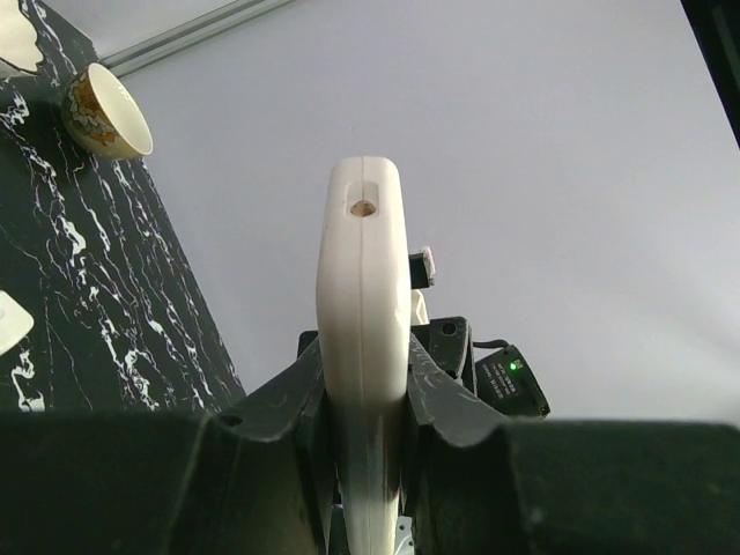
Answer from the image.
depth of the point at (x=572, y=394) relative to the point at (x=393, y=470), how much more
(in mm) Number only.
703
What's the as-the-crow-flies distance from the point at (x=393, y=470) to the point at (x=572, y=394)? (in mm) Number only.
804
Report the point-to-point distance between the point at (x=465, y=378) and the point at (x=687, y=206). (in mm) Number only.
758
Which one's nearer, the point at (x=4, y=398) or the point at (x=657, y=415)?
point at (x=4, y=398)
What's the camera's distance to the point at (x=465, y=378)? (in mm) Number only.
246
